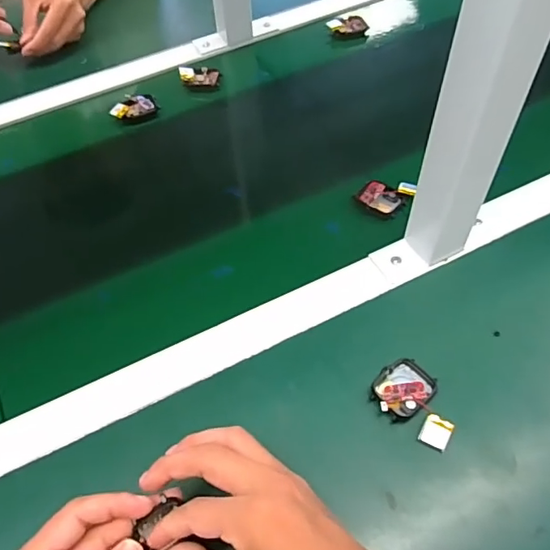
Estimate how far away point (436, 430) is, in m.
0.377
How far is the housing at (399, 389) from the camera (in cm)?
40.2
